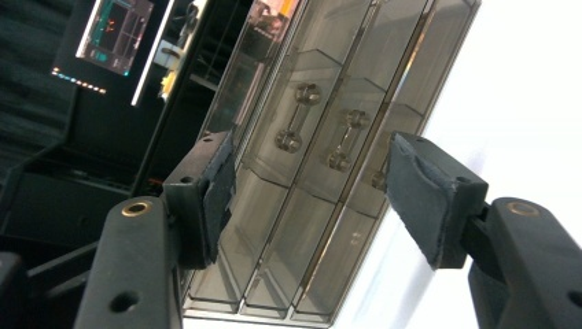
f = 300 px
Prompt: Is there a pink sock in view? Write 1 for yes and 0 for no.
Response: 0

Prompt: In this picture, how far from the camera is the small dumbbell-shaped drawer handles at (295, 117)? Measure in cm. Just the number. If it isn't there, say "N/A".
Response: 15.1

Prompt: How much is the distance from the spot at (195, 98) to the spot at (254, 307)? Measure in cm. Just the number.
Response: 133.2

